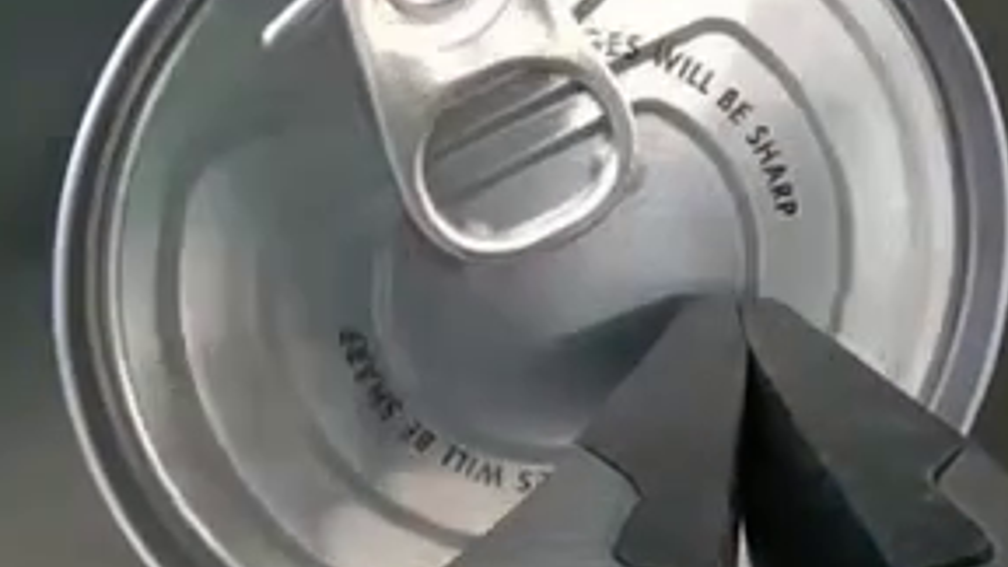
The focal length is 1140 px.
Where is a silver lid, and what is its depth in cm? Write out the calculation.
Position in the image: (334, 379)
Endpoints: (58, 293), (968, 37)
Size in pixels = √((968 - 58)² + (293 - 37)²) = 945 px
Actual size ≈ 9.9 cm
Depth = focal length · actual size / size in pixels = 1140 · 9.9 / 945 = 11.9 cm
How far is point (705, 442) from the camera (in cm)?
7.4
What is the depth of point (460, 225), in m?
0.12
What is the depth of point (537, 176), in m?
0.12
